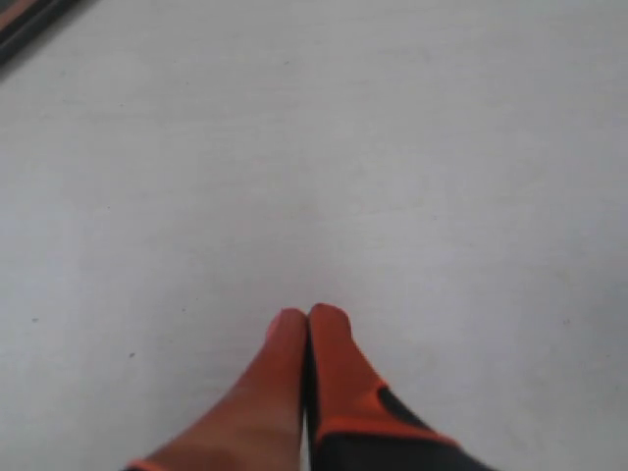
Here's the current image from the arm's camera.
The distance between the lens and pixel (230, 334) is 22 cm.
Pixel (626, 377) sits 20 cm from the camera.
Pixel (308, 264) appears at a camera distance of 22 cm.
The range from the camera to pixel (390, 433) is 7 cm.
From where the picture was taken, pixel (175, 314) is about 23 cm away.
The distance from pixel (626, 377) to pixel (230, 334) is 17 cm.
